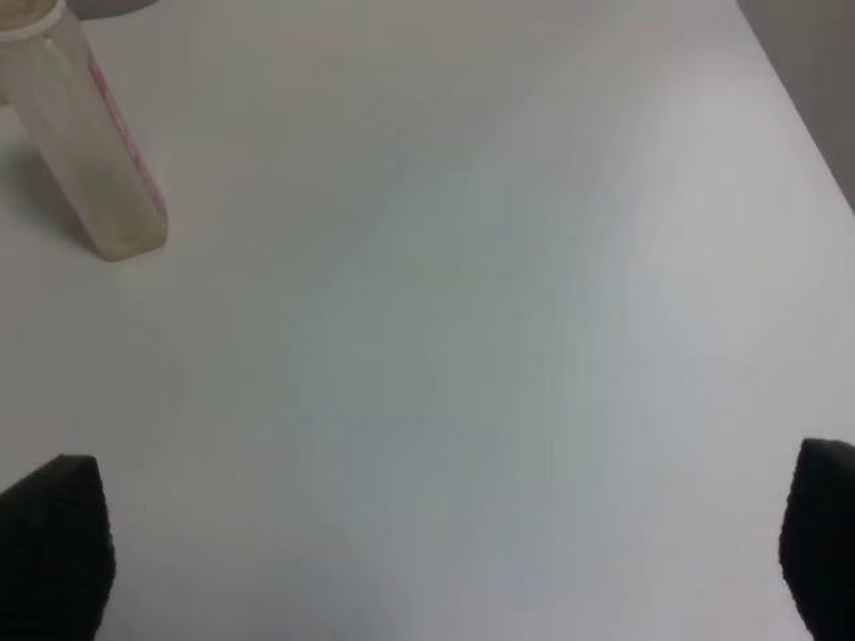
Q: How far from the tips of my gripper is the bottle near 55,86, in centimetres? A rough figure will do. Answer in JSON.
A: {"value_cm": 31}
